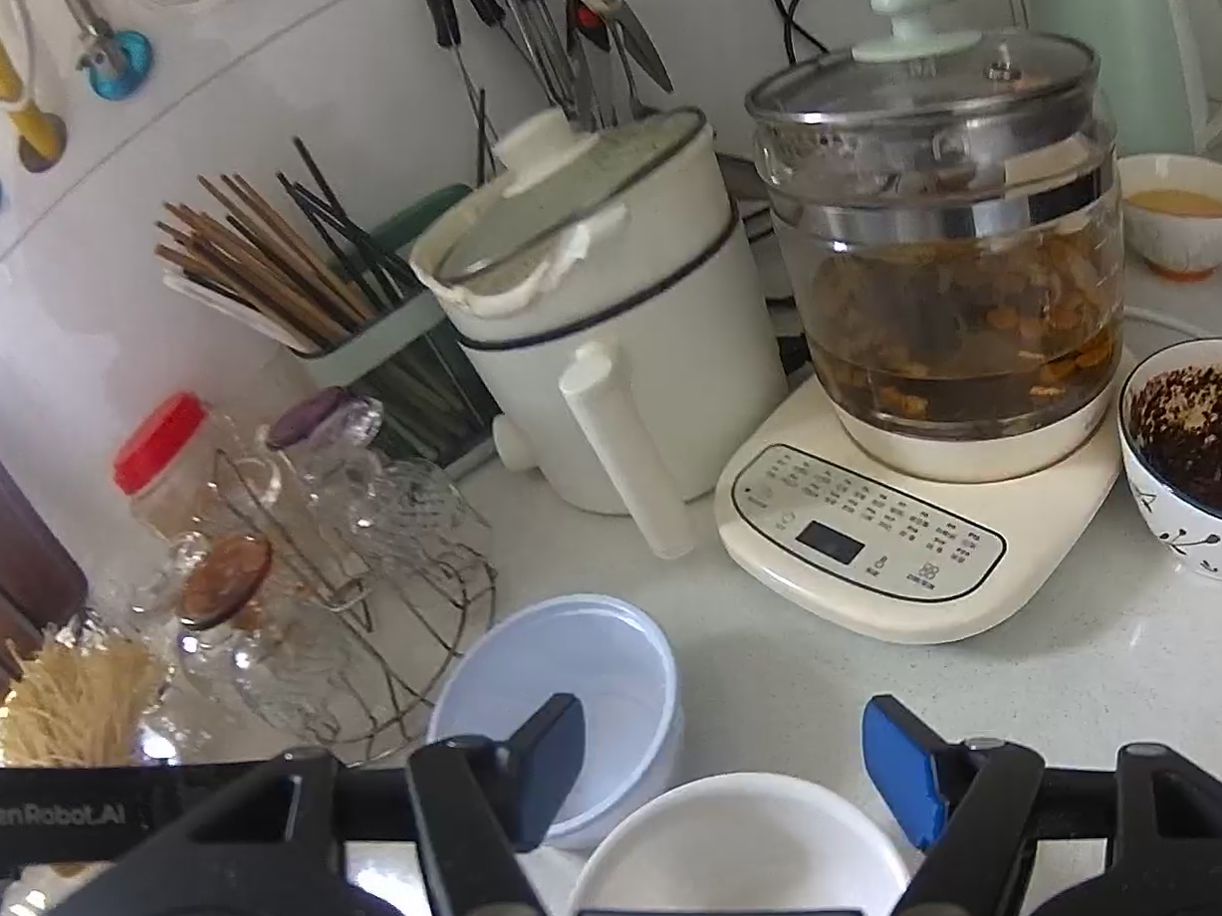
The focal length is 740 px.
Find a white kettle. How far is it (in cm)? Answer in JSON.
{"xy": [601, 292], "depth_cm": 32.1}
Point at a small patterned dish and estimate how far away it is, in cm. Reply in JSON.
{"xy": [1220, 544], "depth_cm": 23.7}
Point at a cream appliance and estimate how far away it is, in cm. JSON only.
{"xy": [938, 175], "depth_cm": 22.7}
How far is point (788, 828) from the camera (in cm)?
24.4
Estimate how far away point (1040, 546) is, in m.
0.28
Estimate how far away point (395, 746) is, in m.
0.35
